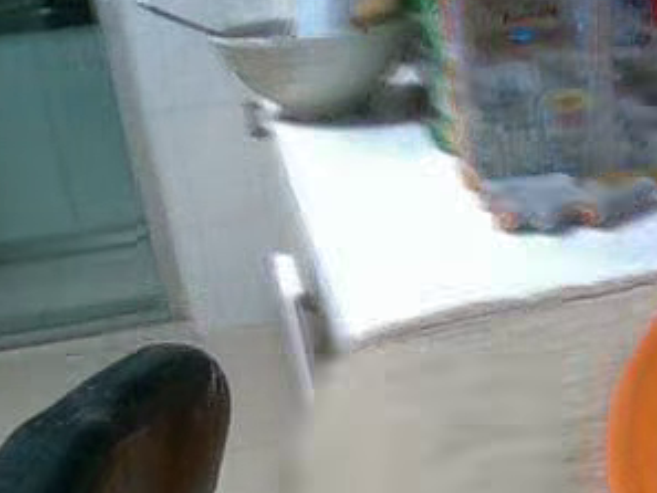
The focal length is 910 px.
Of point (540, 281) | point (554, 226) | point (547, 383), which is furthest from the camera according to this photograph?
point (554, 226)

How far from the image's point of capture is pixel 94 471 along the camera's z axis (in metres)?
0.07

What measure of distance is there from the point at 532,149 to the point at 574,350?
0.591ft

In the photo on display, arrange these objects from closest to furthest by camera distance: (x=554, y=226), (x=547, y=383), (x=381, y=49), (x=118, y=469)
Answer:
(x=118, y=469) < (x=547, y=383) < (x=554, y=226) < (x=381, y=49)

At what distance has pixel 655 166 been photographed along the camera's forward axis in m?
0.44

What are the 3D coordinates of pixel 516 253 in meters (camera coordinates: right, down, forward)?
(0.083, 0.003, 0.391)

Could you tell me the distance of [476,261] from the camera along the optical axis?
38.9 cm

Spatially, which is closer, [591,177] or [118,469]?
[118,469]

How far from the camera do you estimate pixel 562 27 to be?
422mm

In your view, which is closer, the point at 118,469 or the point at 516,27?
the point at 118,469

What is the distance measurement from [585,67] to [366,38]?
0.23 m

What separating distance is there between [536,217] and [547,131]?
57 millimetres

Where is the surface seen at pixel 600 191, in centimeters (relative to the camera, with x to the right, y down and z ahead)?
(12.8, -2.6, 41.5)

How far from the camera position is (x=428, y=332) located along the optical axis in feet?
1.06

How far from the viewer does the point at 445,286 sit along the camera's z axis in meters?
0.37

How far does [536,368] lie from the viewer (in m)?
0.28

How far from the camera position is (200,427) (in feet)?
0.32

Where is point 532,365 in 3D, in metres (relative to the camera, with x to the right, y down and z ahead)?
(0.066, 0.039, 0.284)

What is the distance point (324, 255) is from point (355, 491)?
0.18 metres

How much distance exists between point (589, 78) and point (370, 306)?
0.17m

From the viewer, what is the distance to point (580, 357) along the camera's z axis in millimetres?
283

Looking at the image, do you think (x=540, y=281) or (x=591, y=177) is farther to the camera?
(x=591, y=177)

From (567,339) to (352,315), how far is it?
0.09 meters
